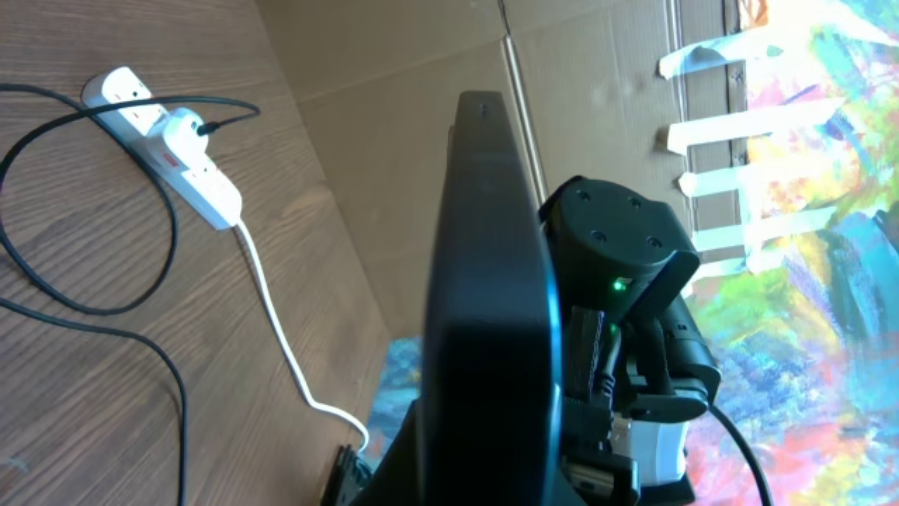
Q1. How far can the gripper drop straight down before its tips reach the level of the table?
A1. The drop is 0.347 m.

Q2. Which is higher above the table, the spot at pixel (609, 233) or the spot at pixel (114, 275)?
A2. The spot at pixel (609, 233) is higher.

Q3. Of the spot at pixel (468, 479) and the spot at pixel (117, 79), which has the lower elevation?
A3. The spot at pixel (117, 79) is lower.

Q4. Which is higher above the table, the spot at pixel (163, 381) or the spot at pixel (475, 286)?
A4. The spot at pixel (475, 286) is higher.

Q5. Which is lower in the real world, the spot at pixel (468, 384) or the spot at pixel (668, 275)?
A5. The spot at pixel (468, 384) is lower.

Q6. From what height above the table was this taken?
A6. The camera is at 0.371 m.

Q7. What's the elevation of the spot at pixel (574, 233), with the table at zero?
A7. Its height is 0.394 m.

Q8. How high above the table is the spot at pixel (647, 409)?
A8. Its height is 0.415 m.

